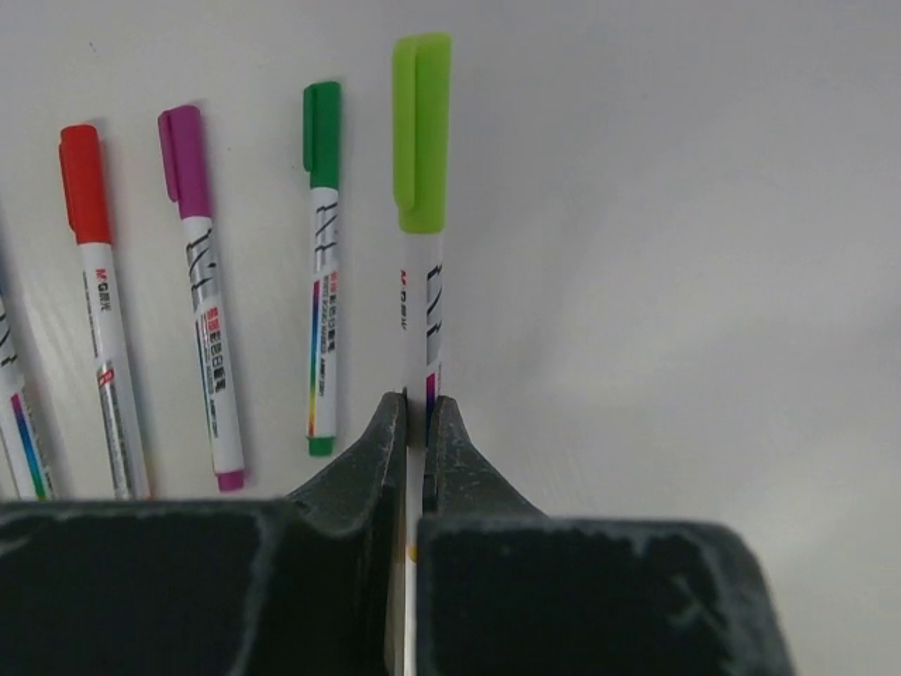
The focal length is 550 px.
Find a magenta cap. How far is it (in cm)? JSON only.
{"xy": [183, 162], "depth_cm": 19.6}
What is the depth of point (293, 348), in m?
0.208
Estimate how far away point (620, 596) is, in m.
0.031
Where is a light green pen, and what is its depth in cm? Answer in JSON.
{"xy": [424, 289], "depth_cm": 13.3}
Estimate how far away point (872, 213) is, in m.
0.244
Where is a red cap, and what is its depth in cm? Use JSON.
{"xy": [85, 183], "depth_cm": 19.2}
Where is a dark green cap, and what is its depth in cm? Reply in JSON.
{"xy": [323, 134], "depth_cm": 20.3}
